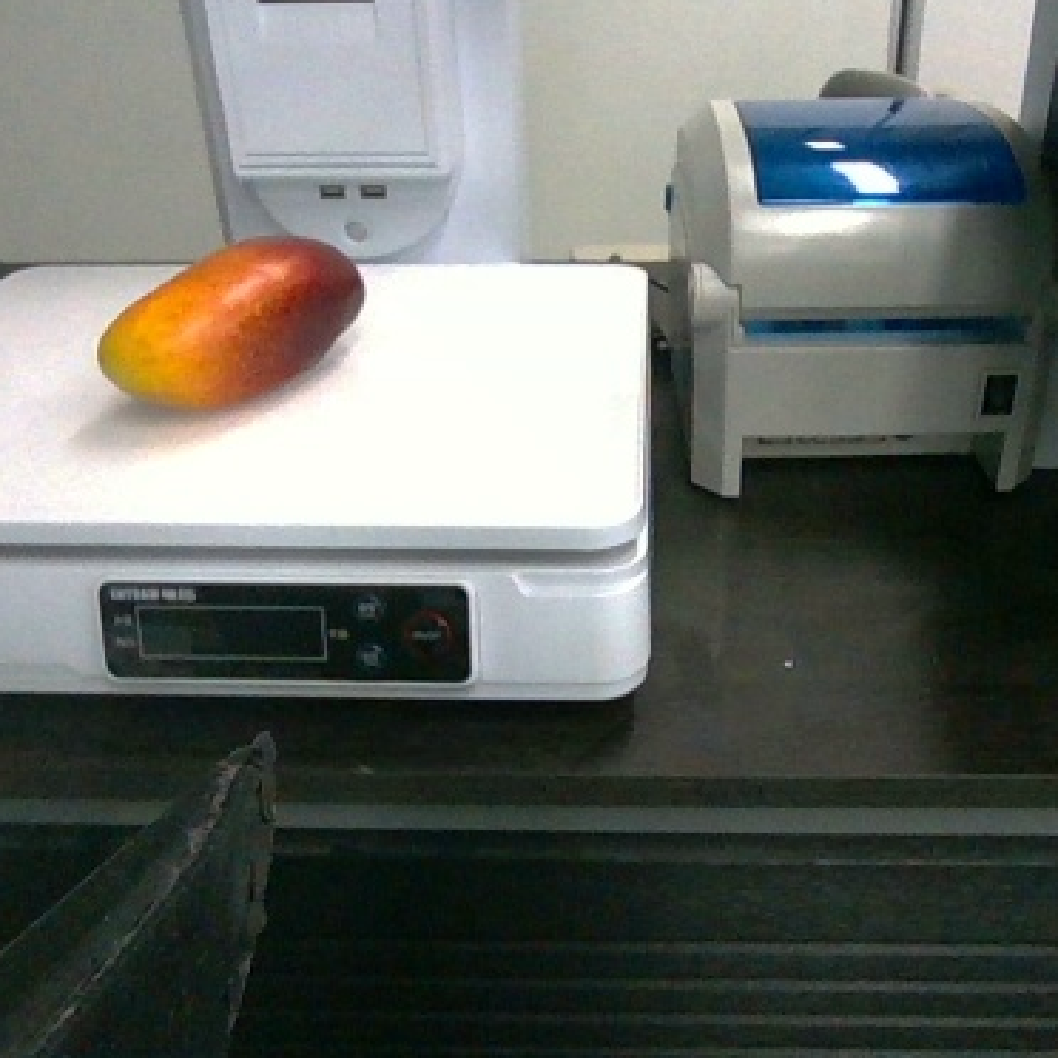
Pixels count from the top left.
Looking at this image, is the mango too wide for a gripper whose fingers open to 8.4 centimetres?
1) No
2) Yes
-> 1) No
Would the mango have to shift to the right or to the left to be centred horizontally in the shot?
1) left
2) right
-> 2) right
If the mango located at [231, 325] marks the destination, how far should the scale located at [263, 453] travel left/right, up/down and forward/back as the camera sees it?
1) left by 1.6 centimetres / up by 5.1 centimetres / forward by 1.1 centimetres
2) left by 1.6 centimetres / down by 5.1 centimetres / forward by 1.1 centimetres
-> 1) left by 1.6 centimetres / up by 5.1 centimetres / forward by 1.1 centimetres
